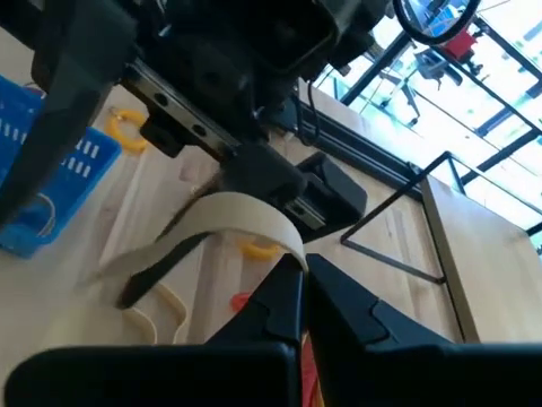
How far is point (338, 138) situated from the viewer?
645mm

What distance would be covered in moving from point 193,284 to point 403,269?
0.338 meters

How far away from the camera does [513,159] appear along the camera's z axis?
10.058 feet

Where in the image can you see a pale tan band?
(238, 213)

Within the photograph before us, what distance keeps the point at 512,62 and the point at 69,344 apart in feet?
10.924

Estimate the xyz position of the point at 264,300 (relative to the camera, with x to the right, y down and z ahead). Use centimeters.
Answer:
(-0.1, 1.9, 7.4)

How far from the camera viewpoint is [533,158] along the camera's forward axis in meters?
3.090

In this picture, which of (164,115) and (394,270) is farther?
(394,270)

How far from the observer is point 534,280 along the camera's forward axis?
0.407m

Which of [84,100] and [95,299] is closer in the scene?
[84,100]

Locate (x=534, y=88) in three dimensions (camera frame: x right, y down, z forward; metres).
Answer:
(2.047, -0.891, 2.785)

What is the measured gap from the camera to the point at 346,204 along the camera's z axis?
6.36 inches

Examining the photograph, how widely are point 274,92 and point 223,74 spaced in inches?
0.96

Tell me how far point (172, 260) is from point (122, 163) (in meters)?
0.283

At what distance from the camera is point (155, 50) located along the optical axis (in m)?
0.142

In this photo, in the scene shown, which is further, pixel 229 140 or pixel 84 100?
pixel 229 140

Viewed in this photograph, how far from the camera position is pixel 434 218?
37.3cm

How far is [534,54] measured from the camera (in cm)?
271.3
